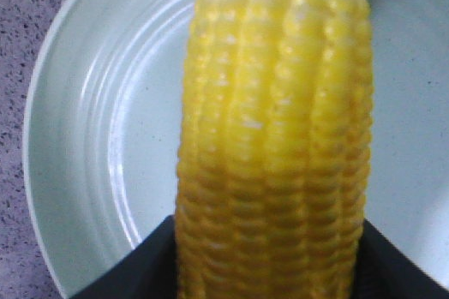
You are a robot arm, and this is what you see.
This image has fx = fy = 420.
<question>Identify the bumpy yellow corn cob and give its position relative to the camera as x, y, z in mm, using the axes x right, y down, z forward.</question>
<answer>(1, 6, 85)</answer>
